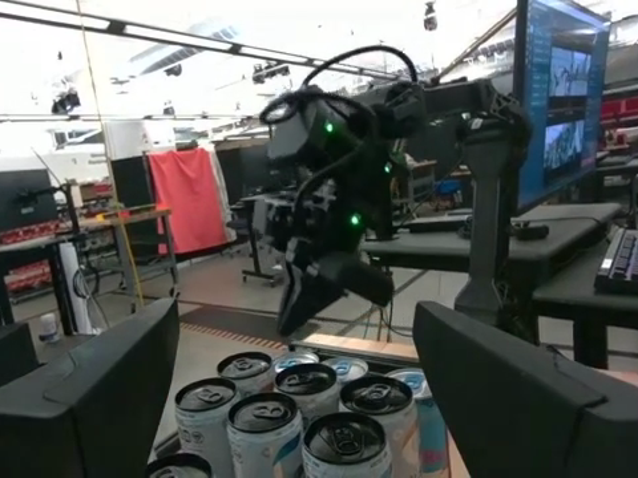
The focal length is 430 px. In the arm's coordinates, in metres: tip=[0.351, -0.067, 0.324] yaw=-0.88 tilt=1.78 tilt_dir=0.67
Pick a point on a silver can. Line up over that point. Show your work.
Silver can: pixel (347, 446)
Spot straight below the gripper: below the image
Error right in the image ~ 0.035 m
Error up in the image ~ 0.145 m
Image right, in the arm's axes = (cos(yaw), sin(yaw)) = (cos(-0.88), sin(-0.88)) = (0.637, -0.771)
Image up, in the arm's axes = (-sin(yaw), cos(yaw)) = (0.771, 0.637)
Move = error right * image right + error up * image up = 0.035 * (0.637, -0.771) + 0.145 * (0.771, 0.637) = (0.134, 0.065) m
New position = tip + move = (0.351, -0.067) + (0.134, 0.065) = (0.485, -0.002) m
Distance to move = sqrt(0.134**2 + 0.065**2) = 0.149 m
Lined up already (within 0.02 m)? 0.149 >= 0.02, so no
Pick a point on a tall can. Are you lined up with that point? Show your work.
Tall can: pixel (263, 420)
Spot straight below the gripper: below the image
Error right in the image ~ -0.018 m
Error up in the image ~ 0.190 m
Image right, in the arm's axes = (cos(yaw), sin(yaw)) = (cos(-0.88), sin(-0.88)) = (0.637, -0.771)
Image up, in the arm's axes = (-sin(yaw), cos(yaw)) = (0.771, 0.637)
Move = error right * image right + error up * image up = -0.018 * (0.637, -0.771) + 0.190 * (0.771, 0.637) = (0.135, 0.135) m
New position = tip + move = (0.351, -0.067) + (0.135, 0.135) = (0.486, 0.068) m
Distance to move = sqrt(0.135**2 + 0.135**2) = 0.191 m
Lined up (within 0.02 m)? 0.191 >= 0.02, so no
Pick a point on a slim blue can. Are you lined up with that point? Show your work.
Slim blue can: pixel (432, 457)
Spot straight below the gripper: below the image
Error right in the image ~ 0.118 m
Error up in the image ~ 0.221 m
Image right, in the arm's axes = (cos(yaw), sin(yaw)) = (cos(-0.88), sin(-0.88)) = (0.637, -0.771)
Image up, in the arm's axes = (-sin(yaw), cos(yaw)) = (0.771, 0.637)
Move = error right * image right + error up * image up = 0.118 * (0.637, -0.771) + 0.221 * (0.771, 0.637) = (0.246, 0.050) m
New position = tip + move = (0.351, -0.067) + (0.246, 0.050) = (0.597, -0.017) m
Distance to move = sqrt(0.246**2 + 0.050**2) = 0.251 m
Lined up (within 0.02 m)? 0.251 >= 0.02, so no
